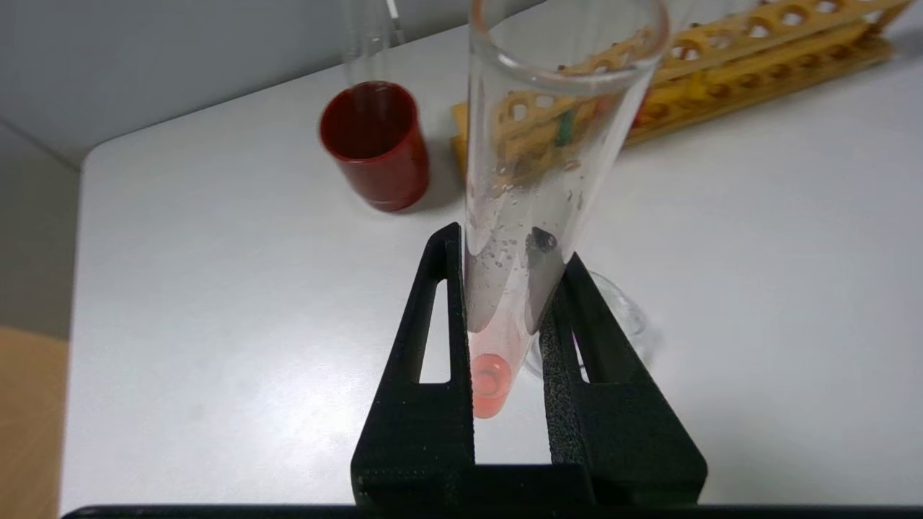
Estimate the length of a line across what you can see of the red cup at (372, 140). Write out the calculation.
Physical size ≈ 11.0 cm
Edges: (359, 83), (388, 210)
Apparent size = √((388 - 359)² + (210 - 83)²) = 130 px
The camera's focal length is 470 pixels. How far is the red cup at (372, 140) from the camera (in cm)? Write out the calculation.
Depth = focal length · physical size / apparent size = 470 · 11.0 / 130 = 39.8 cm
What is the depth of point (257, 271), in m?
0.433
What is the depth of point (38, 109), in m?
0.469
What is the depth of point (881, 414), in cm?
32.2
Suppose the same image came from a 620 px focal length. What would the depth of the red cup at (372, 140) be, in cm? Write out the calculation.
Depth = focal length · physical size / apparent size = 620 · 11.0 / 130 = 52.5 cm
